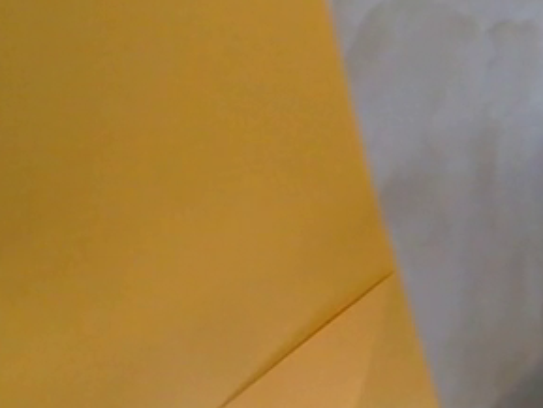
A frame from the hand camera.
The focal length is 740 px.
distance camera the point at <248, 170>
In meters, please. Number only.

0.130

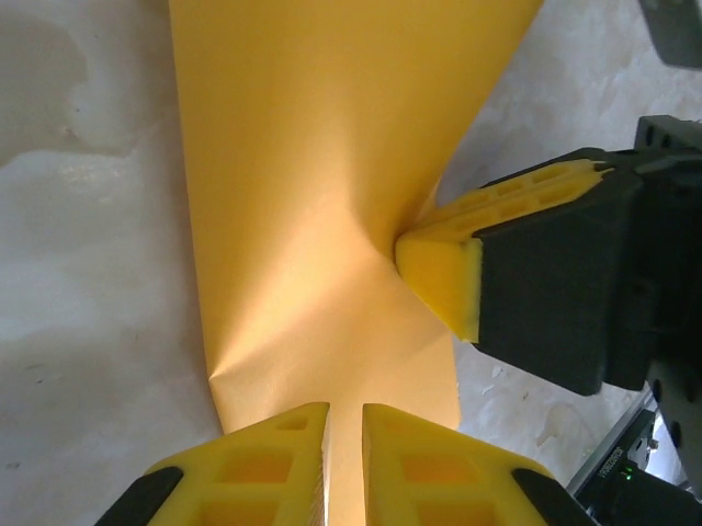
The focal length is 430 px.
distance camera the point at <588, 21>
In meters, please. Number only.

0.207

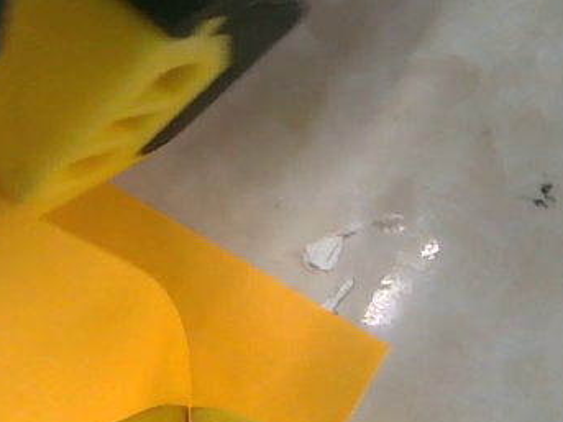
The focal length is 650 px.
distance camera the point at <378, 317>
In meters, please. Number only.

0.133

